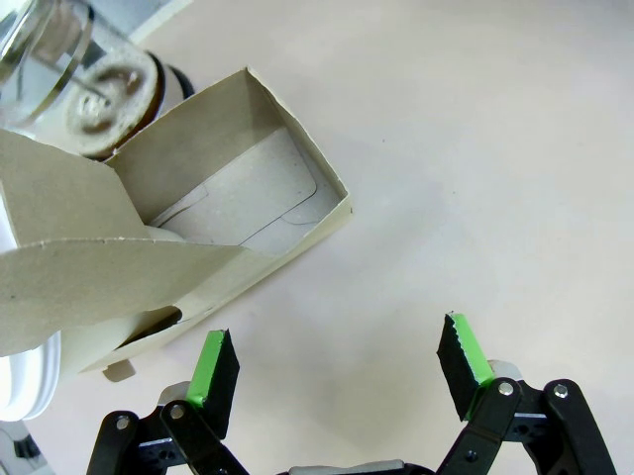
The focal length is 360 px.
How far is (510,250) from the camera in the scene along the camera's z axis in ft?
0.728

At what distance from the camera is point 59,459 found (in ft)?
0.877

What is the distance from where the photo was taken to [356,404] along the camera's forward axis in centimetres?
23.1

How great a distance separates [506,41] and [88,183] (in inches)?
11.87

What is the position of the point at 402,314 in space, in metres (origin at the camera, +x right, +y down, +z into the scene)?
(0.057, 0.047, 0.230)

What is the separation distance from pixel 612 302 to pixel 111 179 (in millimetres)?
343

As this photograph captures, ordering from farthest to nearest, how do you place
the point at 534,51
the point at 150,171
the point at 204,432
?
the point at 534,51
the point at 150,171
the point at 204,432

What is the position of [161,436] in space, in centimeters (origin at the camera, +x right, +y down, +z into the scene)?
(-4.4, 5.5, 8.4)

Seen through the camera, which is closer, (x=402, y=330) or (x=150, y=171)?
(x=150, y=171)

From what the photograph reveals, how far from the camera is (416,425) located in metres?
0.224

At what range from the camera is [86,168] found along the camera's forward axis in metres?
0.137

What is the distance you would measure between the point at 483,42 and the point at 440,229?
0.157 meters

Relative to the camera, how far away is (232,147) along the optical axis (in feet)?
0.769

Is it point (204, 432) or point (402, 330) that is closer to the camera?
point (204, 432)

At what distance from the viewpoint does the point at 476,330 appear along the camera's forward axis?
0.729 ft

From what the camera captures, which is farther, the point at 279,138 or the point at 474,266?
the point at 279,138

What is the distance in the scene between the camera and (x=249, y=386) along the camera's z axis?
0.242 meters

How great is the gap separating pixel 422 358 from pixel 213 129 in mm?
199

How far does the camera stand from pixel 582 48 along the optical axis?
0.217 m

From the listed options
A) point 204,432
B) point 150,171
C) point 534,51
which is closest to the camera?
point 204,432

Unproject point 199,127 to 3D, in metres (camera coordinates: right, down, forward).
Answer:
(-0.067, -0.066, 0.191)

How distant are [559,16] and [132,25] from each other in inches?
15.82

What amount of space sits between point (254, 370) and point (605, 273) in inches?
10.77
